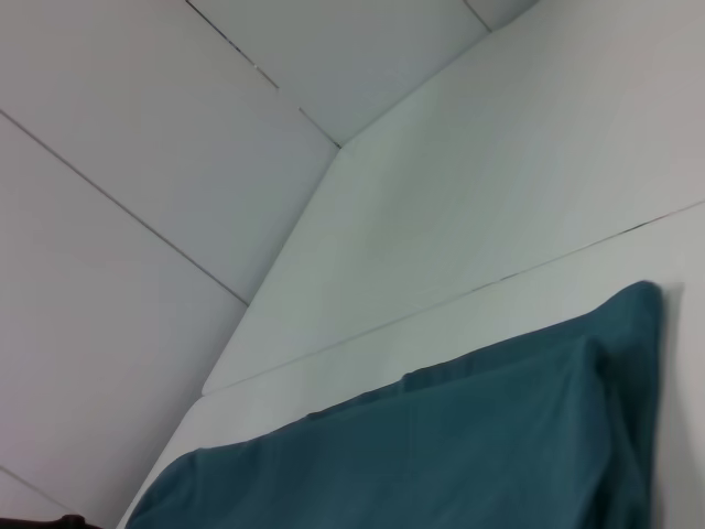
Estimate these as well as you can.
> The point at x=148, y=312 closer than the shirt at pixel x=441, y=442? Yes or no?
No
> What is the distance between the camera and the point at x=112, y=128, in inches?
42.0 in
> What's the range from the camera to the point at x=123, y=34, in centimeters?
111.2 cm
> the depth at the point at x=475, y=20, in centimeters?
101.6 cm
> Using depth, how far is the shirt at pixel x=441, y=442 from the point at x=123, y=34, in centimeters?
94.2 cm
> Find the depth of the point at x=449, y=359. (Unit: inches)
20.8 in
